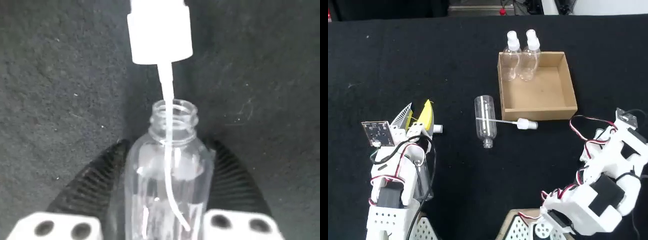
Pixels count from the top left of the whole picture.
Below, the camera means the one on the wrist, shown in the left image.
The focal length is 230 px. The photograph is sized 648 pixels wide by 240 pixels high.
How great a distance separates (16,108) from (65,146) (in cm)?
3.3

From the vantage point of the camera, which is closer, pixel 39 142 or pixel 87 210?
pixel 87 210

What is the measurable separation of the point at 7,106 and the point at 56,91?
1.20 inches

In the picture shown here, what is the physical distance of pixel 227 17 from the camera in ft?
0.308

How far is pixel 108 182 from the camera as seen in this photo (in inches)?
3.94

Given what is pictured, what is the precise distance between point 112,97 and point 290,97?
8.7 centimetres

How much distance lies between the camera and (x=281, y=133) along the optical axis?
12.0 cm

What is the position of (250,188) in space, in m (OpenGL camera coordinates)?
(0.037, -0.028, -0.089)

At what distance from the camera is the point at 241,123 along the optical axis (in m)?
0.118

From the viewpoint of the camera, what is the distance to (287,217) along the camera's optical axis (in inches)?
6.02

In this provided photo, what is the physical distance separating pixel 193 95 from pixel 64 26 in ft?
0.217

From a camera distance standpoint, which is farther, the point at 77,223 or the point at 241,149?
the point at 241,149

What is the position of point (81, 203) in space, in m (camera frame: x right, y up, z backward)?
(-0.029, -0.033, -0.089)

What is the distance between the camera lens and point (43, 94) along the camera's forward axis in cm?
11.8

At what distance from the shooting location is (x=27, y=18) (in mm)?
99

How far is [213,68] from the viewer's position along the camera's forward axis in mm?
105

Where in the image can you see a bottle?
[165, 200]
